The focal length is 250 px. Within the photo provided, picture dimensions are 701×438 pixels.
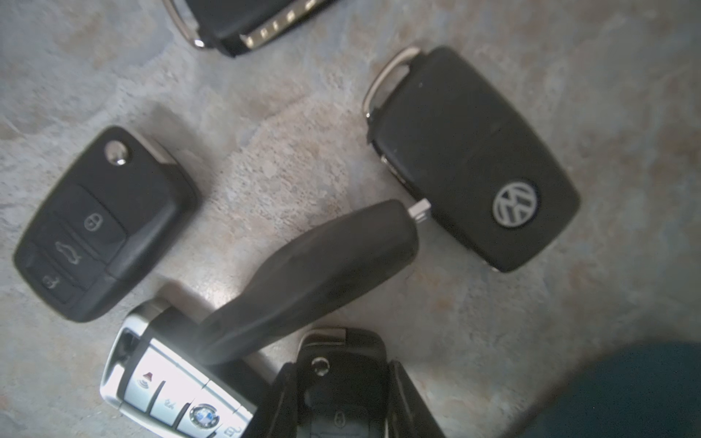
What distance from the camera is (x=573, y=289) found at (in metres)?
0.097

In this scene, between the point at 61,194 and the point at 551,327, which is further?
the point at 551,327

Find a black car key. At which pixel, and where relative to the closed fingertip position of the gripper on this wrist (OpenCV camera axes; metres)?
(334, 402), offset (-0.003, 0.005, -0.009)

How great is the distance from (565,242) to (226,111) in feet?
0.440

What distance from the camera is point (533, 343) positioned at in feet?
0.337

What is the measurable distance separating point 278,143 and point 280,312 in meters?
0.055

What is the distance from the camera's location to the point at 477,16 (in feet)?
0.262

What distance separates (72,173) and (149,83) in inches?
1.46

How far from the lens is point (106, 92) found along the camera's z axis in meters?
0.088

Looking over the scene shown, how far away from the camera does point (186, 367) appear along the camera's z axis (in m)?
0.093

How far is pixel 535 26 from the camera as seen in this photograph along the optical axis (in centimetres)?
8.0

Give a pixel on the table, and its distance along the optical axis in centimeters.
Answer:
(265, 170), 9.1 centimeters

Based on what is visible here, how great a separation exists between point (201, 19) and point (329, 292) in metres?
0.081

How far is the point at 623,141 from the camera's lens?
0.282ft

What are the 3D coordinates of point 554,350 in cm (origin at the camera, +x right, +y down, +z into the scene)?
(9.0, 4.6, 10.3)

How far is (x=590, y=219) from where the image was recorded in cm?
9.2

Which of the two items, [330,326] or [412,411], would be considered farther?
[330,326]

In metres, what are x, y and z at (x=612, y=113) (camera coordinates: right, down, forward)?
(0.094, -0.038, 0.084)

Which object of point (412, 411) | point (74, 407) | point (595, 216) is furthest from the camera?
point (74, 407)
